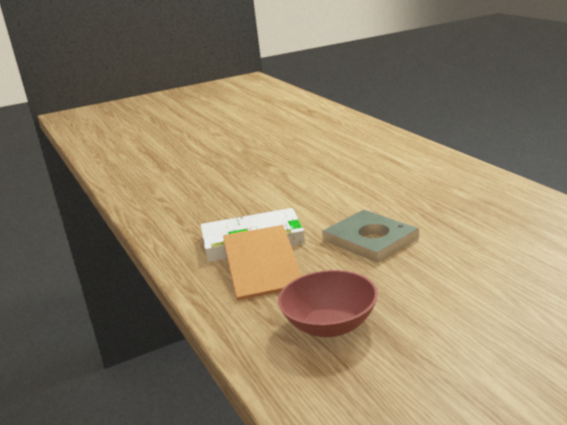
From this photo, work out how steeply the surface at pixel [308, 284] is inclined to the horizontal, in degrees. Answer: 66°
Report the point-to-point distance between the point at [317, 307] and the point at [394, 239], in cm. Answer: 16 centimeters
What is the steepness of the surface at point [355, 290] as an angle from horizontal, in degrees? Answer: 57°
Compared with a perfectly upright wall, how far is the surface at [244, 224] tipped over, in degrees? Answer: 90°
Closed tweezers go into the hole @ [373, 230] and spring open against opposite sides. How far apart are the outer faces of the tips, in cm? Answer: 4 centimeters
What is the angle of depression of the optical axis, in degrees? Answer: 25°
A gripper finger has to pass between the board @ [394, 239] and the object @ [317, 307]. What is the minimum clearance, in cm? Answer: 9 centimeters
